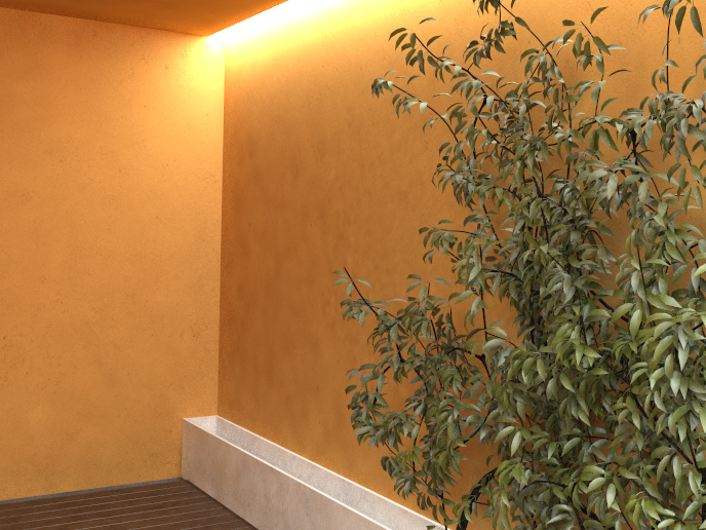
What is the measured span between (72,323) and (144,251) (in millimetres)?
644

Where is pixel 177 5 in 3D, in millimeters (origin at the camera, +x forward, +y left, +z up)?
(5366, 1031, 1522)

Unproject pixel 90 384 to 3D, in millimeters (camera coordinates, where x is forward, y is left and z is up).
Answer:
(5946, 1682, -767)

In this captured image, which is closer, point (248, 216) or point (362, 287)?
point (362, 287)

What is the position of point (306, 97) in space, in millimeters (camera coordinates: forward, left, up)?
(5237, 267, 966)

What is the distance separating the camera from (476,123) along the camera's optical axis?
12.7ft

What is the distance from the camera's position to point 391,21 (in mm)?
4450

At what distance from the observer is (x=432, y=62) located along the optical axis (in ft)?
12.0

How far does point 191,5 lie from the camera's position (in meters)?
5.35

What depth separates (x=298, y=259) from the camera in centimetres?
533

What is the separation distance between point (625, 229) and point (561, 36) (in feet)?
2.31

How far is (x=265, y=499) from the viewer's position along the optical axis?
5.12 metres

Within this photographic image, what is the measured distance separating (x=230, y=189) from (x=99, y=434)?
5.95ft

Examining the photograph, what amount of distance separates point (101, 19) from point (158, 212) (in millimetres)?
1276

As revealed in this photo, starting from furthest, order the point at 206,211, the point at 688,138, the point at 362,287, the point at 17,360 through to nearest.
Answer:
the point at 206,211 > the point at 17,360 > the point at 362,287 > the point at 688,138

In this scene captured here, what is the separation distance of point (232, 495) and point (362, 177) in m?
2.15

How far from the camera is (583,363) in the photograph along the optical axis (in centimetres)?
281

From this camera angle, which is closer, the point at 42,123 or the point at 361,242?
the point at 361,242

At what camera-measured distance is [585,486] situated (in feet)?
9.30

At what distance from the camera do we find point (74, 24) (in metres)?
5.78

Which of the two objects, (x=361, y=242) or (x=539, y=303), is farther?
(x=361, y=242)

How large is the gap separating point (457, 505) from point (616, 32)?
69.3 inches

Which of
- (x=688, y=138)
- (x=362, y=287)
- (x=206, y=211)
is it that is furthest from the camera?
(x=206, y=211)
